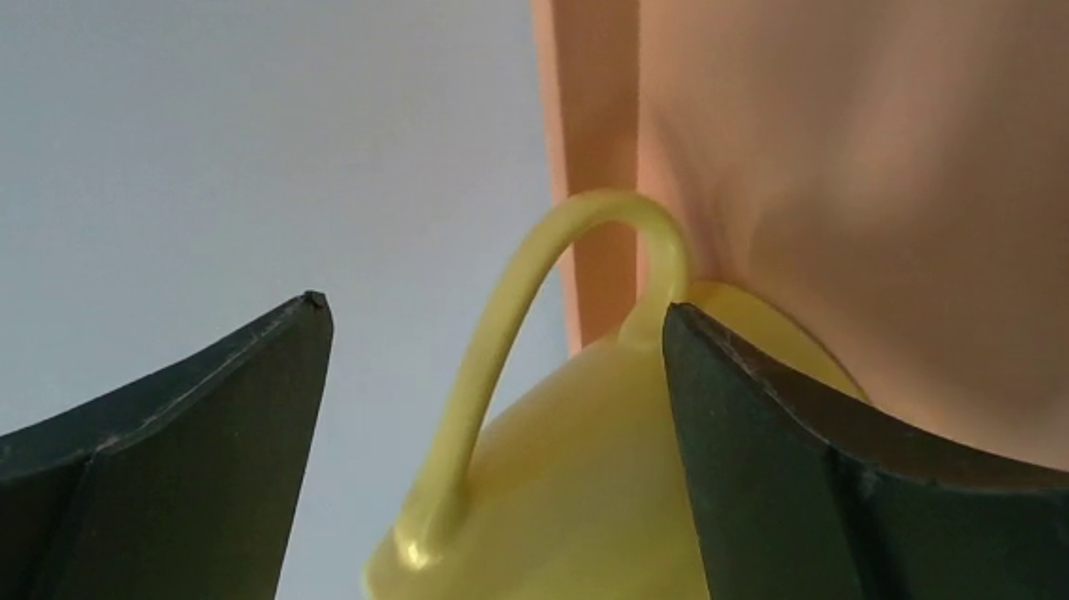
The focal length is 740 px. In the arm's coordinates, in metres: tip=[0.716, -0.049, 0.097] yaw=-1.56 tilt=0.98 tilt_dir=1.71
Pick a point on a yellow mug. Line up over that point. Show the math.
Yellow mug: at (541, 553)
Spot straight below the gripper: (510, 307)
Offset right in the picture ≈ 0.041 m
Offset up in the picture ≈ -0.016 m
Picture right, in the arm's axes = (cos(yaw), sin(yaw)) = (cos(-1.56), sin(-1.56)) = (0.011, -1.000)
Picture up, in the arm's axes = (-sin(yaw), cos(yaw)) = (1.000, 0.011)
Move = offset right × picture right + offset up × picture up = 0.041 × (0.011, -1.000) + (-0.016) × (1.000, 0.011) = (-0.016, -0.041) m
Goal = tip + move = (0.716, -0.049) + (-0.016, -0.041) = (0.700, -0.090) m
Distance to move = √((-0.016)² + (-0.041)²) = 0.044 m
Already lined up (within 0.02 m)? 0.044 ≥ 0.02, so no
